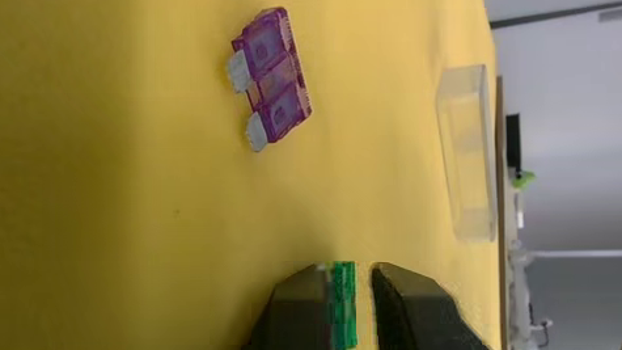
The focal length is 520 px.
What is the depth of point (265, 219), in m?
0.095
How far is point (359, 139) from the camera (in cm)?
14.3
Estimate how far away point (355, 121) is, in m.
0.142
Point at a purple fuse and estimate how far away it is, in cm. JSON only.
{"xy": [262, 68], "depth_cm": 8.9}
